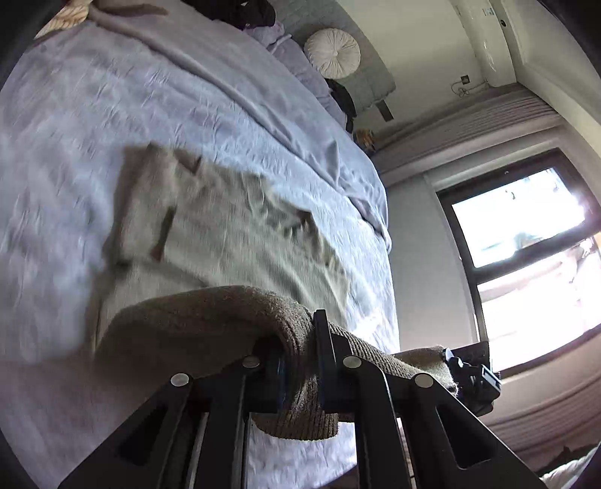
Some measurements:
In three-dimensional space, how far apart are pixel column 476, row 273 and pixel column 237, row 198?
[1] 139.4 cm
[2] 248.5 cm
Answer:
1
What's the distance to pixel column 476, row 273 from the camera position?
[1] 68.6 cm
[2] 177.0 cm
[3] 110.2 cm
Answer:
3
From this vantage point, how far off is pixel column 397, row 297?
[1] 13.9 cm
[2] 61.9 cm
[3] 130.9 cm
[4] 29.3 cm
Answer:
3
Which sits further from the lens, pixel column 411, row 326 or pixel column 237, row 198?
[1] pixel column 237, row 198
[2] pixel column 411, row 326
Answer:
2
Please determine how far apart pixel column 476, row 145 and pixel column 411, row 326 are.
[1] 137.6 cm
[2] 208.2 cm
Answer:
1
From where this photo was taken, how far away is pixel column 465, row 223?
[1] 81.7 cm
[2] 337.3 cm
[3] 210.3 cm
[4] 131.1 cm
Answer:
4
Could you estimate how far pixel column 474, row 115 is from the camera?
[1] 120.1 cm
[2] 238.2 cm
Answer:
1
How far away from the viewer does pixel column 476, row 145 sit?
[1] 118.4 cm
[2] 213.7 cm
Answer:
1
